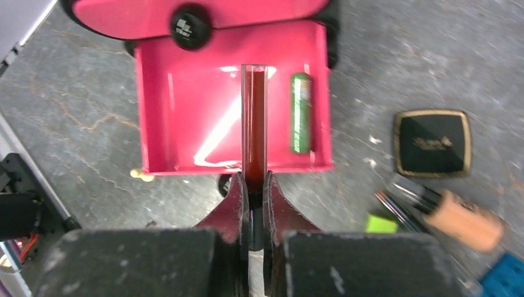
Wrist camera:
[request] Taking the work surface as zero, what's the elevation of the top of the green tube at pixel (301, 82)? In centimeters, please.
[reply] ~8.6 cm.
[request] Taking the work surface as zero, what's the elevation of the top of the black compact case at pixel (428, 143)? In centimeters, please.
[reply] ~1.9 cm.
